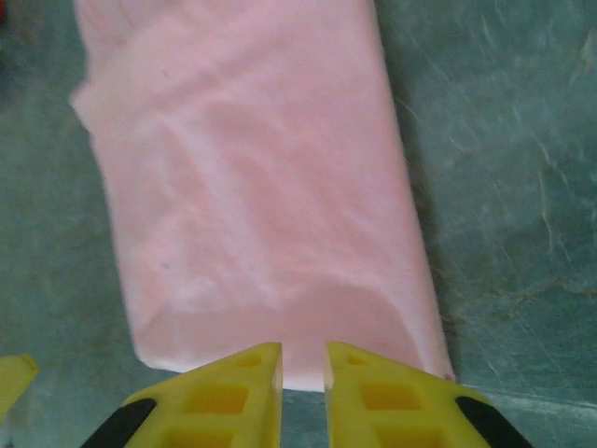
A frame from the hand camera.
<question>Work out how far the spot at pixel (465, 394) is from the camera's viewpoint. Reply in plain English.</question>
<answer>Its depth is about 6 centimeters.</answer>
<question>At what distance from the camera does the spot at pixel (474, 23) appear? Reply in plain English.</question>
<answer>The depth is 12 centimeters.</answer>
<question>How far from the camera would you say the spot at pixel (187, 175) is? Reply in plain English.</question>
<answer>About 22 centimeters.</answer>
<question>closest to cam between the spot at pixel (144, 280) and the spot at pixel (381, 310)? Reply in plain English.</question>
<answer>The nearer one is the spot at pixel (381, 310).</answer>
